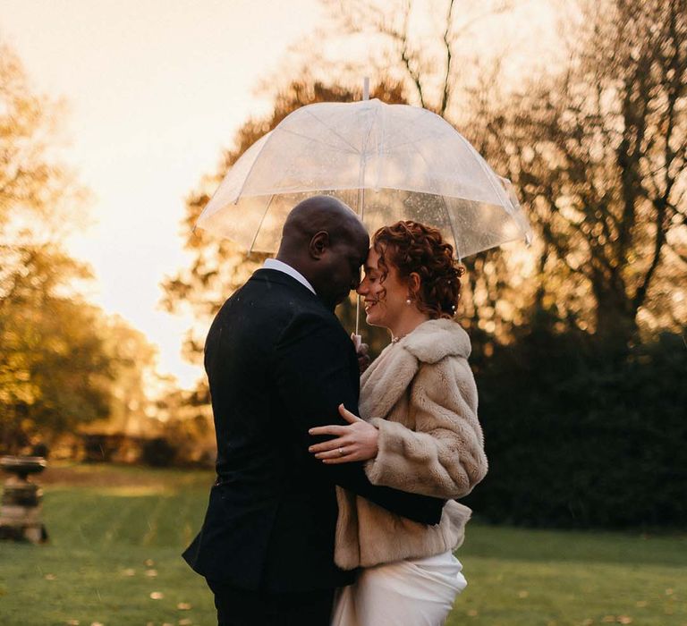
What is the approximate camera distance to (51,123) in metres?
26.1

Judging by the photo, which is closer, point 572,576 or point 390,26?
point 572,576

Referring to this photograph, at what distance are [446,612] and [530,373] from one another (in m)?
16.4

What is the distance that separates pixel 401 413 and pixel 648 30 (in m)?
18.4

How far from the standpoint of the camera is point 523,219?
15.3ft

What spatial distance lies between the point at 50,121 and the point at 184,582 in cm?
1871

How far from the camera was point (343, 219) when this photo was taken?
3.14m

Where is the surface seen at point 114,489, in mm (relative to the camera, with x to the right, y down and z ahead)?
(-6664, 5131, 29203)

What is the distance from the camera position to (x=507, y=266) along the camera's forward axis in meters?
21.4

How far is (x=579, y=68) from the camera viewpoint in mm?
20484

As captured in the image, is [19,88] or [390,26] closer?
[390,26]

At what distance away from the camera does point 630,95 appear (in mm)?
20078

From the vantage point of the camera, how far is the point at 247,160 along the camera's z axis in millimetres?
4371

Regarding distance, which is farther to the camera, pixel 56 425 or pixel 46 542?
pixel 56 425

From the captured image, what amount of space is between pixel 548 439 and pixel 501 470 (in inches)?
42.4

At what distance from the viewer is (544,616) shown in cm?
893

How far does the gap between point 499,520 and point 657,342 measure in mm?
4478

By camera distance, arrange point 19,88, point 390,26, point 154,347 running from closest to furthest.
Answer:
point 390,26, point 19,88, point 154,347

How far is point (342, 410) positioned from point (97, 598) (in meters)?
6.90

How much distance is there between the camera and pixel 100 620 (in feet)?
26.5

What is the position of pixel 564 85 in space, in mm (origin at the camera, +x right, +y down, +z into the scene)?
(4499, -4645, 20516)

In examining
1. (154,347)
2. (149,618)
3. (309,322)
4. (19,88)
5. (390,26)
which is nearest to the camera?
(309,322)

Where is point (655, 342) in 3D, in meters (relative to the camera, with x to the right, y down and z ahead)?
(5.79, 0.56, 18.67)
